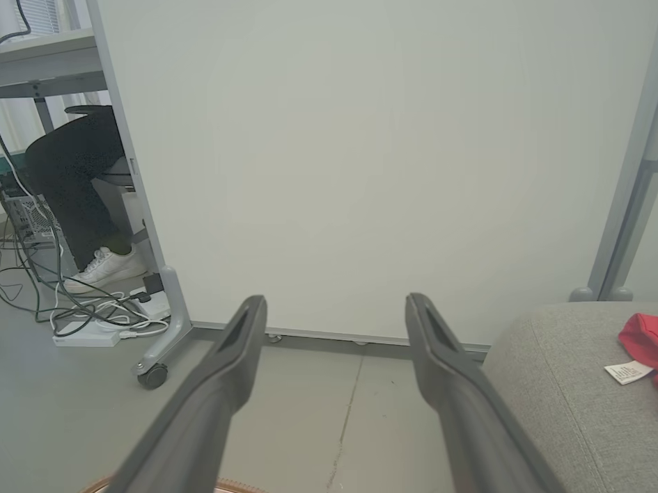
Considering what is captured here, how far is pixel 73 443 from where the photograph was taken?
666mm

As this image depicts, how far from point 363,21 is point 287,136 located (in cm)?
23.5

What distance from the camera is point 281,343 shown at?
0.958 metres

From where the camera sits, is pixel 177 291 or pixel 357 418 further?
pixel 177 291

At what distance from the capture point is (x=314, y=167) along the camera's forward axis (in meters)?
0.707

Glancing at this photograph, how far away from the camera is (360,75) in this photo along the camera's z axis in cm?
63.0

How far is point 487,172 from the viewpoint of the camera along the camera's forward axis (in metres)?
0.647

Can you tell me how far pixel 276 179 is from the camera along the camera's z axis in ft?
2.400

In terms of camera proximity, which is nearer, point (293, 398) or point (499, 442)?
point (499, 442)

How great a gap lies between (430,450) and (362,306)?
0.331 m

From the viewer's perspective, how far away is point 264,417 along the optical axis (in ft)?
2.340

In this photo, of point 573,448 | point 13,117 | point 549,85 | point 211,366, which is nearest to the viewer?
point 211,366

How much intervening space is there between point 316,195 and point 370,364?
45.1 cm

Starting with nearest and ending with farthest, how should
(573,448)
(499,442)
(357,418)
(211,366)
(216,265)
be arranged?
(499,442)
(211,366)
(573,448)
(357,418)
(216,265)

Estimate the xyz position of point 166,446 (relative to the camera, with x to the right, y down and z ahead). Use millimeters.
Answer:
(-29, 36, 58)

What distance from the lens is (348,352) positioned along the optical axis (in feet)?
2.979

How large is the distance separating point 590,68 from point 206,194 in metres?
0.751

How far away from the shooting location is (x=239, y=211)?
77.9 centimetres

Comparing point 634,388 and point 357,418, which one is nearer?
point 634,388

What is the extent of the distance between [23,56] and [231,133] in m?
0.613

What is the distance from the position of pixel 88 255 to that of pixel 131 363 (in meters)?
0.666

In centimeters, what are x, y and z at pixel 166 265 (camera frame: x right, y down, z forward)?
(-41.8, 5.1, 87.7)

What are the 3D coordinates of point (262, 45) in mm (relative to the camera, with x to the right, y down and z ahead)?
(-119, -361, 642)
